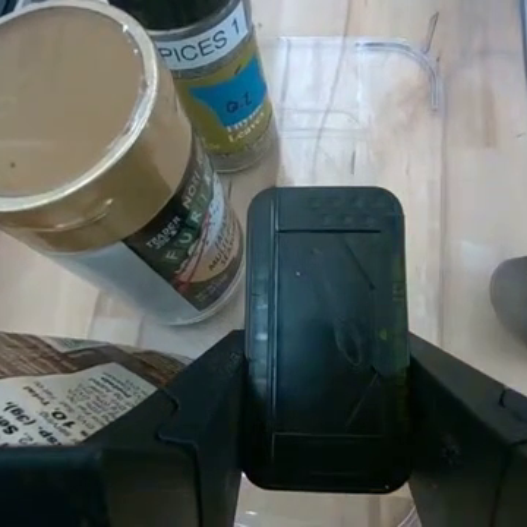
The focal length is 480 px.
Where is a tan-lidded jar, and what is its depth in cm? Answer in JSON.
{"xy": [62, 151], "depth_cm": 9.8}
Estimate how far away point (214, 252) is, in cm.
15.5
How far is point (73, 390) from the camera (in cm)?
11.4
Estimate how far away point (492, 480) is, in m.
0.061
